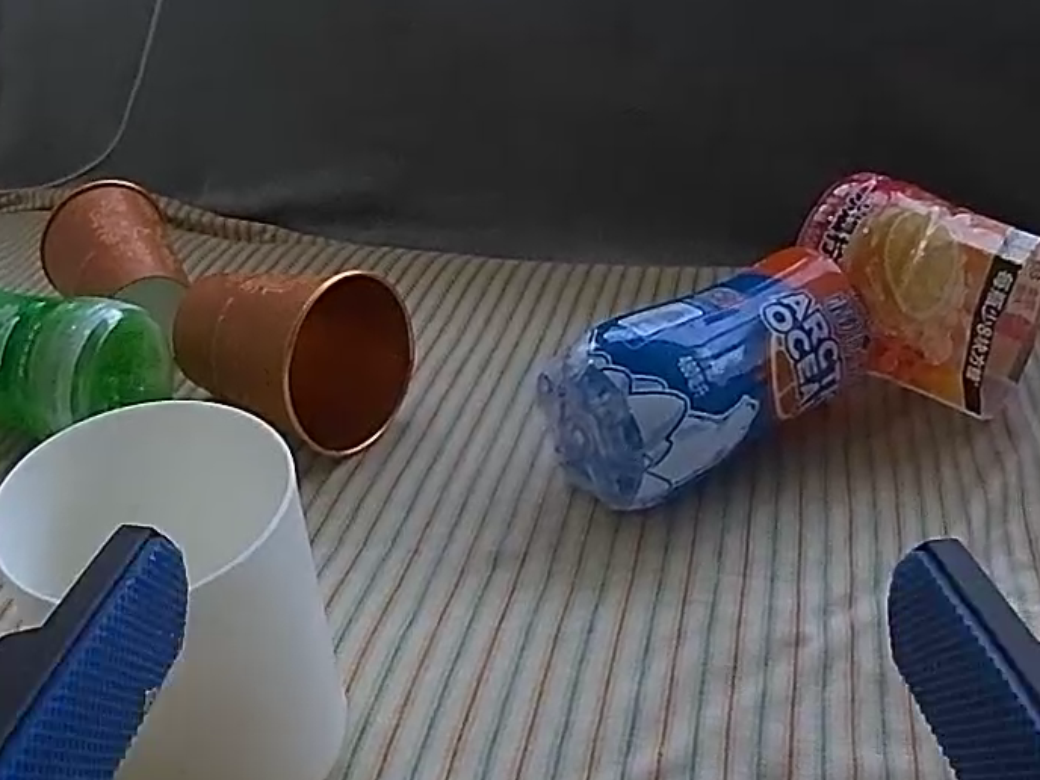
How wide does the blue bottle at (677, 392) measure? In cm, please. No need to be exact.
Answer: 6 cm
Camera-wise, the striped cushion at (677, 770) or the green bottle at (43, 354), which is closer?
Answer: the striped cushion
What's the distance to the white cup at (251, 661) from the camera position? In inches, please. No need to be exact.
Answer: 8 in
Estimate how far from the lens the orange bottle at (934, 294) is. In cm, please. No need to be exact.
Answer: 34 cm
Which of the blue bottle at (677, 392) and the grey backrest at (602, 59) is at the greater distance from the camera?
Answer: the grey backrest
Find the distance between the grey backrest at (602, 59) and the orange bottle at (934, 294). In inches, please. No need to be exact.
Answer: 10 in
